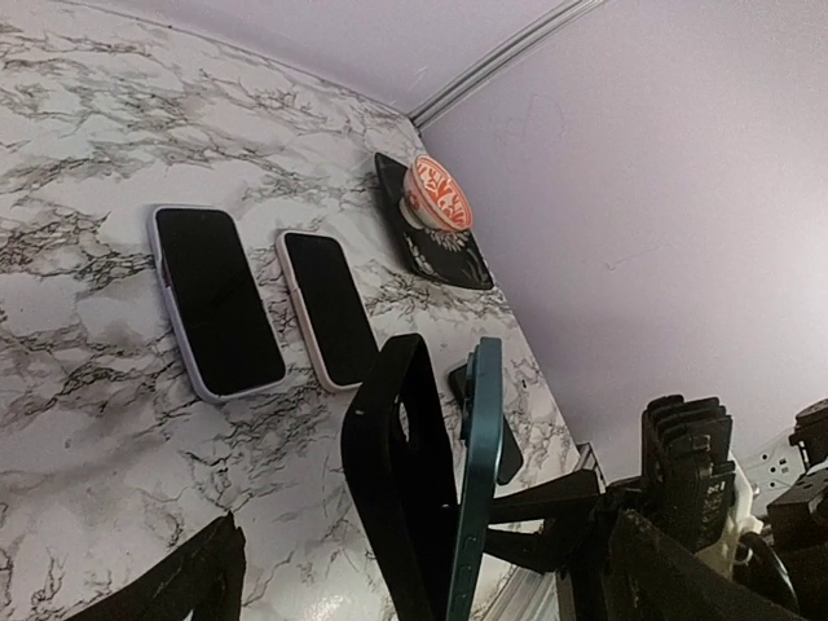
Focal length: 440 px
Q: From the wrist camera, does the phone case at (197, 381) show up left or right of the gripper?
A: left
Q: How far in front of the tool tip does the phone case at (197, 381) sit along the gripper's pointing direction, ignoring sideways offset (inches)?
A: about 5.8 inches
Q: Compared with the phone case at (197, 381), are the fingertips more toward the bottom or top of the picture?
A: bottom
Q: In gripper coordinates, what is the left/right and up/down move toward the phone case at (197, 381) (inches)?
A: left 5.6 inches; down 2.0 inches
